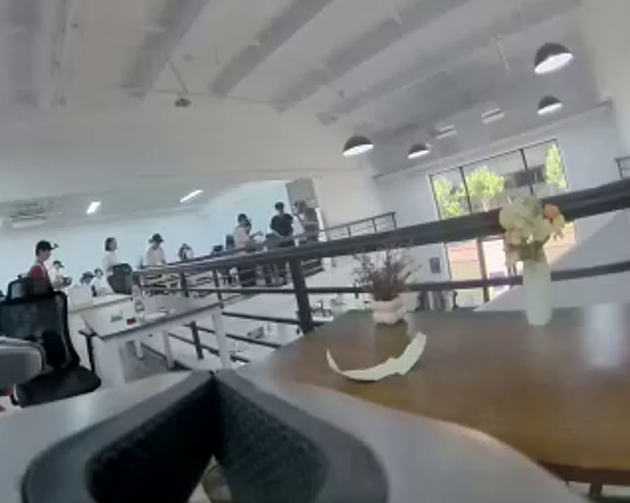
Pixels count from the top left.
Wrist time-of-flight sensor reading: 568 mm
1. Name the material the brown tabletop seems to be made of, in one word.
Wood
2. Which is nearer to the camera, would you say: pixel (137, 143) or pixel (16, 145)?
pixel (16, 145)
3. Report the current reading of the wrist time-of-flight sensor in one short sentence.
The wrist time-of-flight sensor reads 568 mm.
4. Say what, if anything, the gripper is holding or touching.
The gripper does not appear to be holding anything clearly identifiable.
5. For this image, determine the depth of the scrap near (405, 361).
0.72 m
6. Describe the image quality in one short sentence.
The image is rather soft and blurry, with bright daylight coming through the window.
